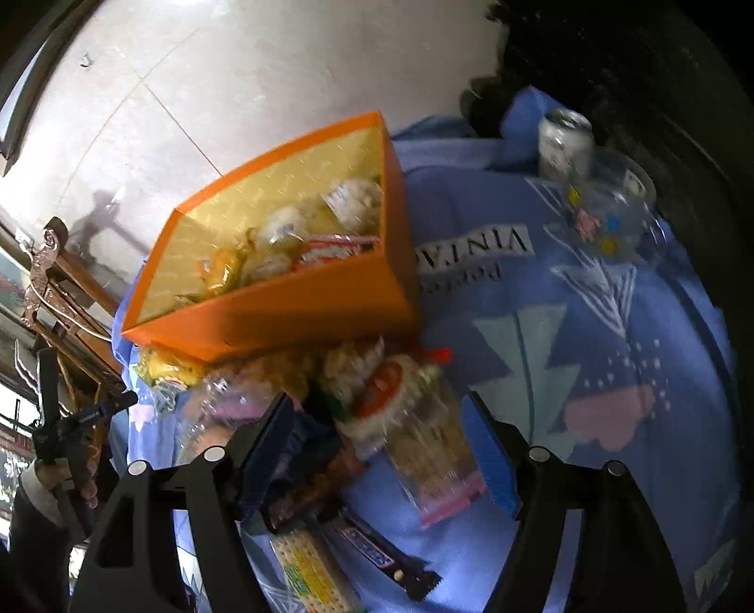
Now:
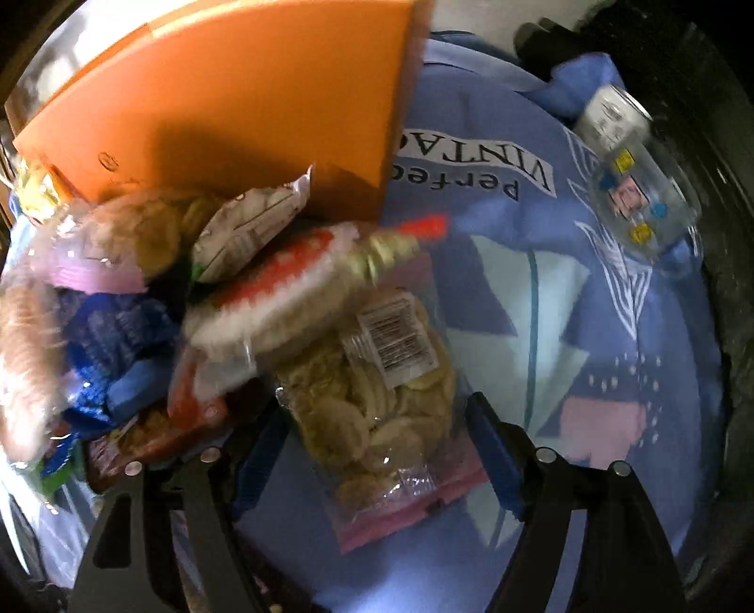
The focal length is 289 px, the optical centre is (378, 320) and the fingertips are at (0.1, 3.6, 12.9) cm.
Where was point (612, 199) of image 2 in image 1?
[577, 230]
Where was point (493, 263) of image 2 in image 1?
[490, 333]
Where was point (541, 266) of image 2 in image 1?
[523, 325]
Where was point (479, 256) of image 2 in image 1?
[480, 333]
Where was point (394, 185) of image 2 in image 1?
[420, 301]
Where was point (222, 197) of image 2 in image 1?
[319, 347]
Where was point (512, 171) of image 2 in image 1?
[492, 256]
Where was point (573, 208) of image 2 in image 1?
[549, 255]
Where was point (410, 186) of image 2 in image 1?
[430, 297]
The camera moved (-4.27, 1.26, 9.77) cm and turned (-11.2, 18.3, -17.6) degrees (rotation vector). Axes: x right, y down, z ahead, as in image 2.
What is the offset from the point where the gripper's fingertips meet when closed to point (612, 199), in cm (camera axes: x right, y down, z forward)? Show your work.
In image 1: (577, 230)
Lens distortion: too large to triangulate
Estimated depth ≈ 15.3 cm
Right of the camera ≈ 18.1 cm
Down from the camera ≈ -9.4 cm
From the fingertips = (right, down, depth) − fingertips = (18.1, -9.4, 15.3) − (0.1, 3.6, 12.9) = (18.0, -13.0, 2.4) cm
Between the fingers? no
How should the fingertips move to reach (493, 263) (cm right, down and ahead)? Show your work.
In image 1: (490, 333)
Lens distortion: small
With the camera's turn undone = (490, 333) rotated by (11.2, -18.3, 17.6) degrees = (394, 295)
Disparity in x = 394 − 493 = -99 px
Pixels from centre = 394 − 378 = 16 px
Depth = (focal length × move right − pixels from centre × move ahead) / disparity = (289 × (-4.27) − 16 × 9.77) / (-99) = (-1234.03 − 156.32) / (-99) = -1390.35 / (-99) = 14.0 cm
Right of the camera ≈ 6.0 cm
Down from the camera ≈ -3.0 cm
From the fingertips = (right, down, depth) − fingertips = (6.0, -3.0, 14.0) − (0.1, 3.6, 12.9) = (5.9, -6.6, 1.1) cm
Between the fingers? no
